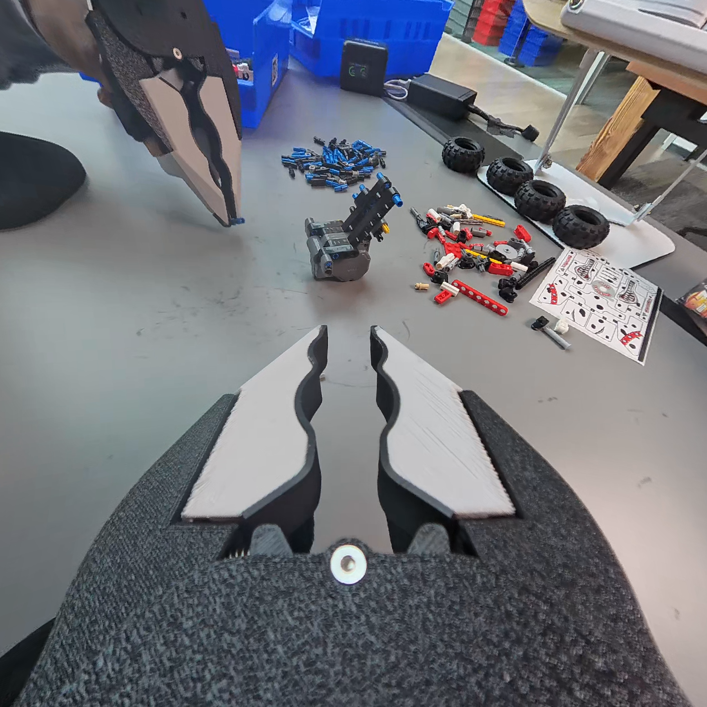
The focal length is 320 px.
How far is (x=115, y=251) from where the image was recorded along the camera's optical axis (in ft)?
0.867

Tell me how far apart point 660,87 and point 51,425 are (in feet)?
7.156

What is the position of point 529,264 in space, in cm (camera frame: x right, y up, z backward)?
(17.9, 9.0, -32.4)

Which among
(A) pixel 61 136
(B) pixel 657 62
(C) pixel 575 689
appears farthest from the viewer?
(A) pixel 61 136

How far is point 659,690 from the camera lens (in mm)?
42

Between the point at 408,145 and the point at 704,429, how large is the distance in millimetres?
460

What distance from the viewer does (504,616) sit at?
4.5 centimetres

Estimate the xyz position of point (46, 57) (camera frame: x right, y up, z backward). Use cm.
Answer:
(-23.3, 22.5, -24.4)

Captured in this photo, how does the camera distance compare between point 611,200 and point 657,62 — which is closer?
point 657,62

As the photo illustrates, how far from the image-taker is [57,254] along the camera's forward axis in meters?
0.253

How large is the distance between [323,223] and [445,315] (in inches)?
5.05

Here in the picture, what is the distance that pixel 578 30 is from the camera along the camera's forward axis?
0.306 meters

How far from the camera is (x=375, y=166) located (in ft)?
1.339

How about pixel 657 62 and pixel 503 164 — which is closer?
pixel 657 62

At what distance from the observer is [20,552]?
145 millimetres

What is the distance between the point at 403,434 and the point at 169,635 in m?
0.057

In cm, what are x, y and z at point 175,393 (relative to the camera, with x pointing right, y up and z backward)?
(-11.4, -2.6, -20.1)

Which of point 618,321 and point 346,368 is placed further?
point 618,321

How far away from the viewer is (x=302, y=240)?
1.006 feet

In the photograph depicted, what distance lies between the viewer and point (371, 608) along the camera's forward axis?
46mm

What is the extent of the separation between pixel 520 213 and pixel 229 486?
0.444 m

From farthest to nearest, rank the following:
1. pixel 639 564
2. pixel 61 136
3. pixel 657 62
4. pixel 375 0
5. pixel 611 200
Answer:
pixel 375 0 > pixel 611 200 > pixel 61 136 > pixel 657 62 > pixel 639 564

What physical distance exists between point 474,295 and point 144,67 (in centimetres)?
29.5
